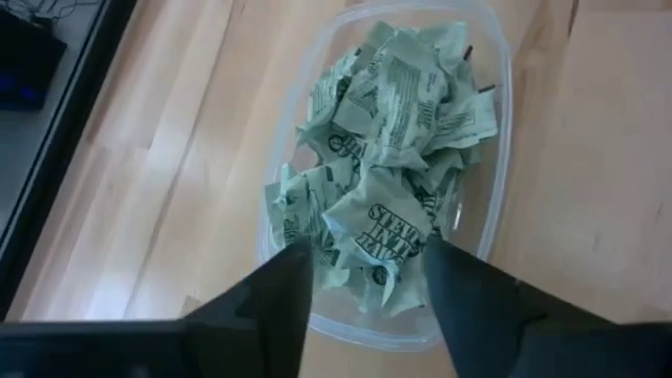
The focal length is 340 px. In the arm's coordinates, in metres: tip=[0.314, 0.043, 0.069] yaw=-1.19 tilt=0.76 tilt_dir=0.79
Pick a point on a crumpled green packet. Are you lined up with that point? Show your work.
Crumpled green packet: pixel (383, 227)
Spot straight below the gripper: (382, 257)
Offset right in the image: about 0.001 m
Offset up in the image: about 0.010 m
Image right, in the arm's axes = (cos(yaw), sin(yaw)) = (cos(-1.19), sin(-1.19)) = (0.372, -0.928)
Image up, in the arm's axes = (-sin(yaw), cos(yaw)) = (0.928, 0.372)
Move = offset right * image right + offset up * image up = 0.001 * (0.372, -0.928) + 0.010 * (0.928, 0.372) = (0.010, 0.003) m
New position = tip + move = (0.314, 0.043) + (0.010, 0.003) = (0.324, 0.046) m
Length of the move = sqrt(0.010^2 + 0.003^2) = 0.010 m
Lined up (within 0.02 m)? 0.010 < 0.02, so yes
